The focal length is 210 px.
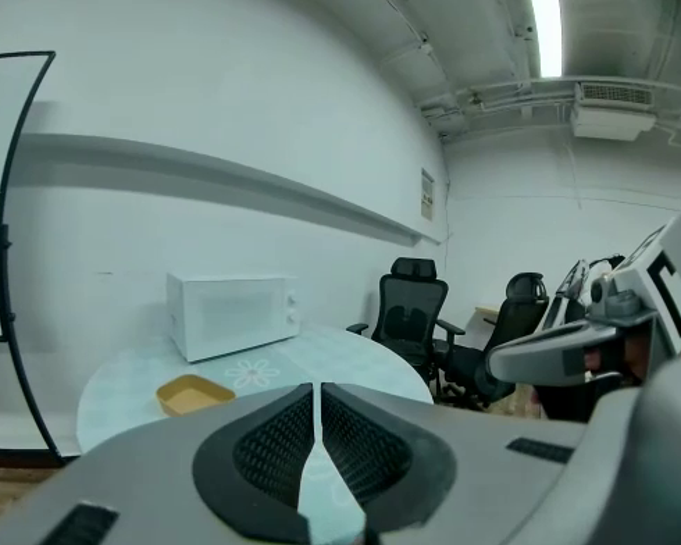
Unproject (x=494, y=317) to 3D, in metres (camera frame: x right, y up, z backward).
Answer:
(1.957, -0.547, -2.372)

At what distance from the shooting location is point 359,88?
1366mm

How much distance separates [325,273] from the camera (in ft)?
4.76

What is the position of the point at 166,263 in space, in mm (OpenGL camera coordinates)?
(-741, 46, -718)

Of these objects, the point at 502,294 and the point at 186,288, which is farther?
the point at 502,294

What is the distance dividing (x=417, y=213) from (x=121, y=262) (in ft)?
7.81

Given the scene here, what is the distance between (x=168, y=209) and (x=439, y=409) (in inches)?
41.28

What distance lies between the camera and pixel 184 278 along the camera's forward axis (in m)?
0.49

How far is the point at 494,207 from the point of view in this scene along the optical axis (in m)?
2.46

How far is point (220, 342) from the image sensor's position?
56.1 centimetres

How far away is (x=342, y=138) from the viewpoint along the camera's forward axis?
4.125 ft

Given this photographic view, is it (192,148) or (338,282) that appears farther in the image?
(338,282)

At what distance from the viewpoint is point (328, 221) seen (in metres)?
1.43

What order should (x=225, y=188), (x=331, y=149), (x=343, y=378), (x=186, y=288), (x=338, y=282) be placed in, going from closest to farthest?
(x=186, y=288), (x=343, y=378), (x=225, y=188), (x=331, y=149), (x=338, y=282)

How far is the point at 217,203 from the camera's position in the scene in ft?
2.85

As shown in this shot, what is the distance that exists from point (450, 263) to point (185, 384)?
311.1 centimetres

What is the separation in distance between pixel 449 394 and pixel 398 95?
9.618 ft

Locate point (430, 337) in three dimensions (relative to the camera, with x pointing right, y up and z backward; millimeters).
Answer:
(649, -455, -1431)

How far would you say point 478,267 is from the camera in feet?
8.43

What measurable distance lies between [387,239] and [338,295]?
819 mm

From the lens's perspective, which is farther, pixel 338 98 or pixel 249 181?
pixel 338 98

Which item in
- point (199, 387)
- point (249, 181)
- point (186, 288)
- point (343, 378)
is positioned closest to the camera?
point (199, 387)

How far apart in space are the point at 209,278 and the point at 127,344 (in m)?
0.59
